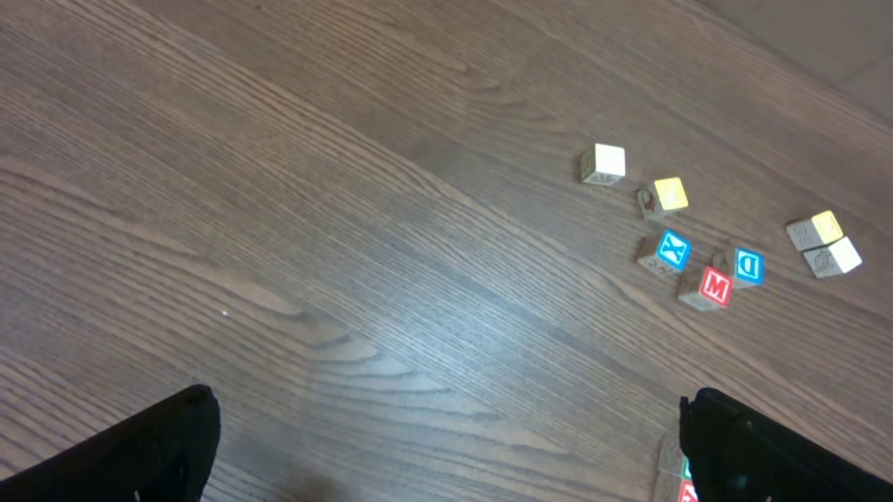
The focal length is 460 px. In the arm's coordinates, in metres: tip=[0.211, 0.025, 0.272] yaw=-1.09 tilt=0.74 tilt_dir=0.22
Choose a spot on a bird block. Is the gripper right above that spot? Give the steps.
Bird block: at (603, 161)
Spot straight below the gripper: (364, 378)
Error right in the picture ≈ 0.205 m
Error up in the picture ≈ 0.199 m
Picture right, in the arm's axes = (cos(yaw), sin(yaw)) = (cos(-1.09), sin(-1.09)) = (0.462, -0.887)
Picture up, in the arm's axes = (-sin(yaw), cos(yaw)) = (0.887, 0.462)
Move = error right × picture right + error up × picture up = 0.205 × (0.462, -0.887) + 0.199 × (0.887, 0.462) = (0.271, -0.090) m
Target = tip + move = (0.211, 0.025) + (0.271, -0.090) = (0.482, -0.065) m
Distance to move = √(0.271² + (-0.090)²) = 0.286 m
Lined up (within 0.02 m)? 0.286 ≥ 0.02, so no
